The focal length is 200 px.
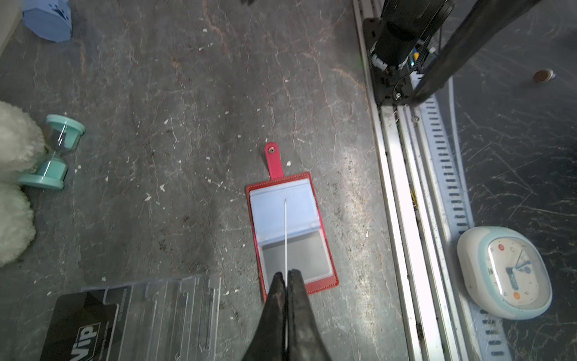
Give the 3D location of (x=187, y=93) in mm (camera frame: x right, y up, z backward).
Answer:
(-186, 135, -373)

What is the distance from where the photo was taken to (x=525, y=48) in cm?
42.2

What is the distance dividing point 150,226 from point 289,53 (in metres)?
0.380

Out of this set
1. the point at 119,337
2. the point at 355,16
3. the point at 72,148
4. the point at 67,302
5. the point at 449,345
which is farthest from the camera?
the point at 355,16

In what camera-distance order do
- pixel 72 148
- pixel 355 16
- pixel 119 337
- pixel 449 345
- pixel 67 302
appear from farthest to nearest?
pixel 355 16 → pixel 72 148 → pixel 449 345 → pixel 119 337 → pixel 67 302

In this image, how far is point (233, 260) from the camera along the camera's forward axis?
0.289 meters

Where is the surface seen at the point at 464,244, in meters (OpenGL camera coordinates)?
(0.245, -0.095, -0.279)

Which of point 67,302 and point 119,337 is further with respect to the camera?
point 119,337

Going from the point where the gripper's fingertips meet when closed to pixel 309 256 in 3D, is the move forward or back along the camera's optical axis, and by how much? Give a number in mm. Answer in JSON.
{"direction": "forward", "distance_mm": 191}

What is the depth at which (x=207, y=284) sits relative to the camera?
279 millimetres

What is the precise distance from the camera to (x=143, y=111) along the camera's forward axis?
0.360m

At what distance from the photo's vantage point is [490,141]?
35.5 cm

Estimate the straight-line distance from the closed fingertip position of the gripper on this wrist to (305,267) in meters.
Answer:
0.202

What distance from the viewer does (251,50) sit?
409 millimetres

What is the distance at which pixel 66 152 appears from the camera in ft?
1.070

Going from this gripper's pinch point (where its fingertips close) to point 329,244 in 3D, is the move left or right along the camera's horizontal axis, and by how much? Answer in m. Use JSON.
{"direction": "right", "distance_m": 0.062}

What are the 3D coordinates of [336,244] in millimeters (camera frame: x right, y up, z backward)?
(72, -102, -300)

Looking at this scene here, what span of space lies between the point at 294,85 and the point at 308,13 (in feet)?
0.611

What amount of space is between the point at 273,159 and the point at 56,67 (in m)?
0.454

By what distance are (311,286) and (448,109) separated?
1.241 ft

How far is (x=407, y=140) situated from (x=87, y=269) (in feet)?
1.718

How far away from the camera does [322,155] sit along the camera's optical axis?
343 mm

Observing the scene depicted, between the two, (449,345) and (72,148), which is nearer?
(449,345)

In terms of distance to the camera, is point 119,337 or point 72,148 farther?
point 72,148

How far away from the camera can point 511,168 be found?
341 mm

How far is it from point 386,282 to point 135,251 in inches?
14.20

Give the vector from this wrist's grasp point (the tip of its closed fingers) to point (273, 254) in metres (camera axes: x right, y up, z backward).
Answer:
(-0.020, -0.059, -0.190)
